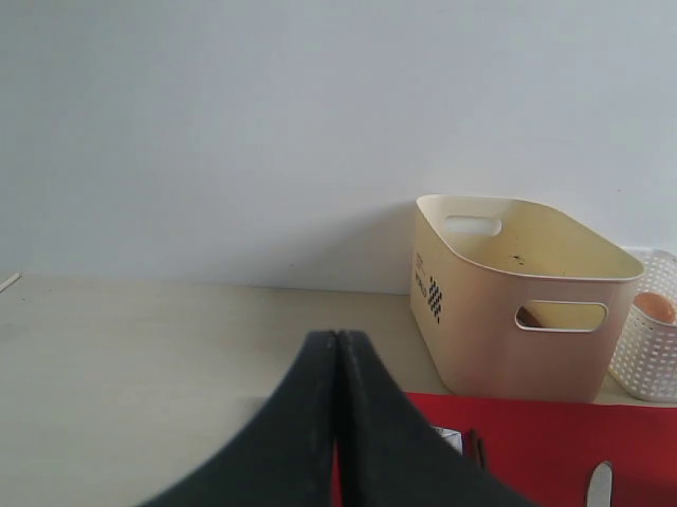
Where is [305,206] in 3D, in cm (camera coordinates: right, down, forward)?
(-3.8, -2.9, 63.3)

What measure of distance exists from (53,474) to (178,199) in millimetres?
328

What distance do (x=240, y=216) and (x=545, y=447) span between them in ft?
1.32

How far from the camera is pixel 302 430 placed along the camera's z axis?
76 mm

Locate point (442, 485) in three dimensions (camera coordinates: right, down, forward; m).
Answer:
(0.013, 0.030, 0.062)

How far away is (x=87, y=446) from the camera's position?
15.79 inches

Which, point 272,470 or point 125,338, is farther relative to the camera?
point 125,338

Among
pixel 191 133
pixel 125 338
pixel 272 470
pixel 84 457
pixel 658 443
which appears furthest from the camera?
pixel 191 133

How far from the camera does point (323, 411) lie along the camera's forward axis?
3.26 inches

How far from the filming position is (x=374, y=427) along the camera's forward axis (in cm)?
7.7

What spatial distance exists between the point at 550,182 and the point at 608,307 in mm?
229

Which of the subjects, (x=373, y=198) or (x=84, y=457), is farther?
(x=373, y=198)

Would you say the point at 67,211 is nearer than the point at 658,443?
No

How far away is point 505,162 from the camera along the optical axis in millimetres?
621

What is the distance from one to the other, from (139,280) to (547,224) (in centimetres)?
51.1

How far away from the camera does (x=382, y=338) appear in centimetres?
57.8

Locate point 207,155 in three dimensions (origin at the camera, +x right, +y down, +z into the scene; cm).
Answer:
(-14.9, -8.6, 60.5)

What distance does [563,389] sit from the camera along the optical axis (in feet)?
1.56

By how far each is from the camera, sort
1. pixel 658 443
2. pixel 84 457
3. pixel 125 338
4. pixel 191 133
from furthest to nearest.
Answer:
pixel 191 133, pixel 125 338, pixel 658 443, pixel 84 457

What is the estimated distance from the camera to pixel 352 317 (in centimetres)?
62.0

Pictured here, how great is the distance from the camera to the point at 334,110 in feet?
1.93

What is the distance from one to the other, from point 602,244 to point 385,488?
535mm

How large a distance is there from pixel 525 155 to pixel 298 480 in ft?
2.01
